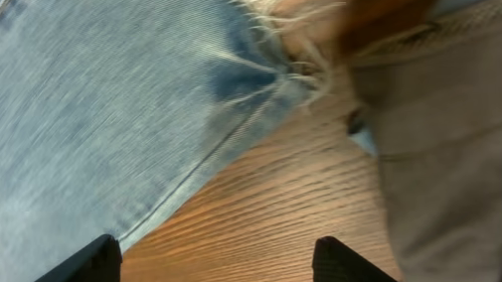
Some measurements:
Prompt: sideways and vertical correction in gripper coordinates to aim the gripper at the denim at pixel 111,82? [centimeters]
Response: left: 5.2; up: 2.8

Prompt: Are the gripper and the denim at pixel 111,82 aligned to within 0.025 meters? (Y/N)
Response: N

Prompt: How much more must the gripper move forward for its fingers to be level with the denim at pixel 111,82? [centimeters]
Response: 8.3

